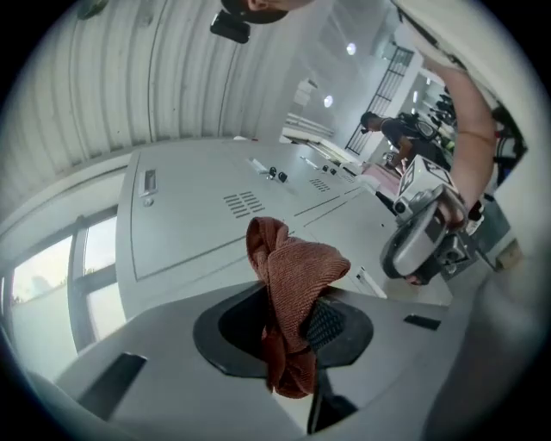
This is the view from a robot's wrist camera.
Q1. Can you tell how far the cloth at (291,281) is from the camera?
A: 13 cm
B: 9 cm
C: 6 cm
A1. B

Q2. Do you think the spot at pixel (242,309) or the spot at pixel (213,203) is closer to the camera?
A: the spot at pixel (242,309)
B: the spot at pixel (213,203)
A2. A

Q3. Say the depth of the spot at pixel (332,149).
A: 338 cm
B: 498 cm
A3. B

Q4. Estimate the camera's range to the spot at pixel (236,301).
A: 11 cm
B: 4 cm
C: 7 cm
D: 3 cm
A4. C

Q5. Estimate the camera's range to the spot at pixel (342,107).
A: 403 cm
B: 1088 cm
C: 245 cm
D: 662 cm
A5. A

